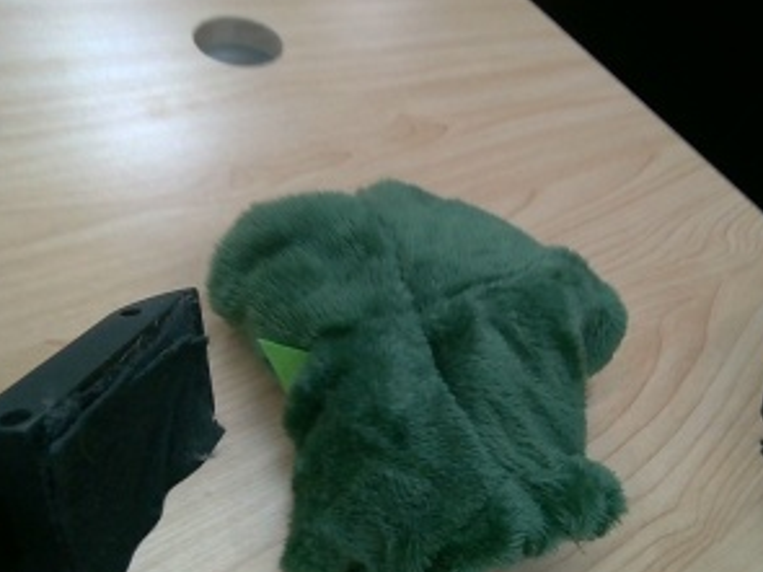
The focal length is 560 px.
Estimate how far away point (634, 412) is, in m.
0.244
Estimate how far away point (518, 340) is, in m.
0.175
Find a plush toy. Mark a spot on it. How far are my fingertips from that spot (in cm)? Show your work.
Where the fingertips would meet: at (477, 337), depth: about 11.4 cm
Plush toy: at (438, 379), depth: about 16.4 cm
Ahead = object depth - fingertip depth = 16.4 - 11.4 = 5.0 cm
Right of the fingertips: about -0.7 cm
Down from the fingertips: about 1.5 cm
Total distance = sqrt(ahead^2 + right^2 + down^2) = sqrt(5.0^2 + (-0.7)^2 + 1.5^2) = 5.3 cm
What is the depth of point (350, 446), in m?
0.154
